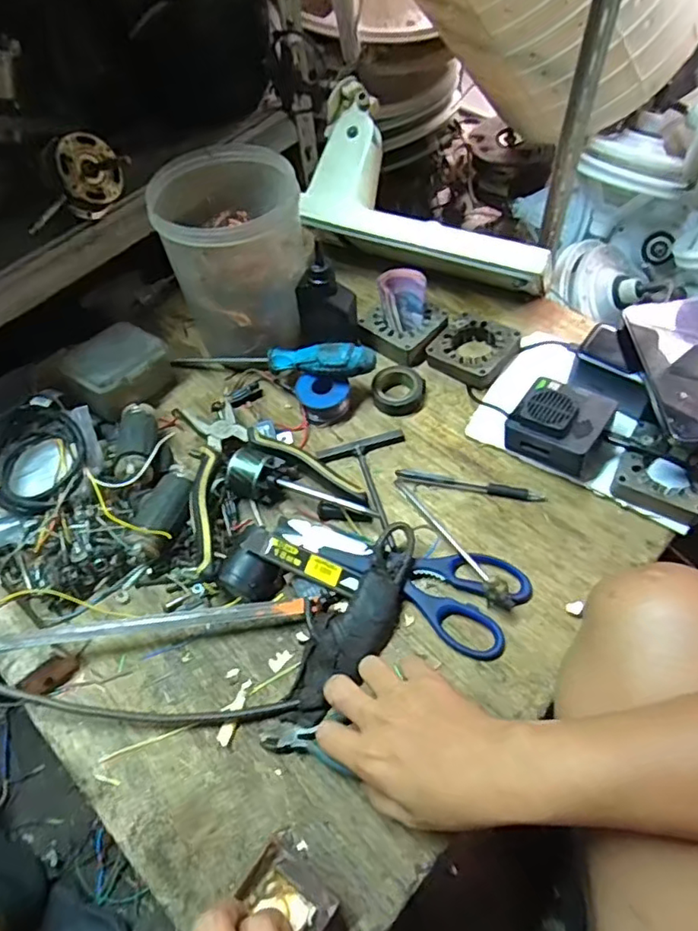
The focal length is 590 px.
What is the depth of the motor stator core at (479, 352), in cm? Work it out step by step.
Opposite edges: (442, 331), (507, 366)
True size parallel to the image plane ≈ 7.9 cm
Size in pixels = √((507 - 442)² + (366 - 331)²) = 74 px
Depth = focal length · true size / size in pixels = 590 · 7.9 / 74 = 63.0 cm
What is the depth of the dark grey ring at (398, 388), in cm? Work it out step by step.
Opposite edges: (370, 391), (426, 391)
True size parallel to the image plane ≈ 5.7 cm
Size in pixels = 426 - 370 = 56 px
Depth = focal length · true size / size in pixels = 590 · 5.7 / 56 = 60.1 cm
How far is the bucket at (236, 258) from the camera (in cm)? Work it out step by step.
Opposite edges: (228, 144), (228, 356)
True size parallel to the image plane ≈ 21.9 cm
Size in pixels = 356 - 144 = 212 px
Depth = focal length · true size / size in pixels = 590 · 21.9 / 212 = 60.9 cm
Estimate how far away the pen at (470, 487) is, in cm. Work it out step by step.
Opposite edges: (395, 475), (545, 499)
True size parallel to the image plane ≈ 14.1 cm
Size in pixels = √((545 - 395)² + (499 - 475)²) = 152 px
Depth = focal length · true size / size in pixels = 590 · 14.1 / 152 = 54.7 cm
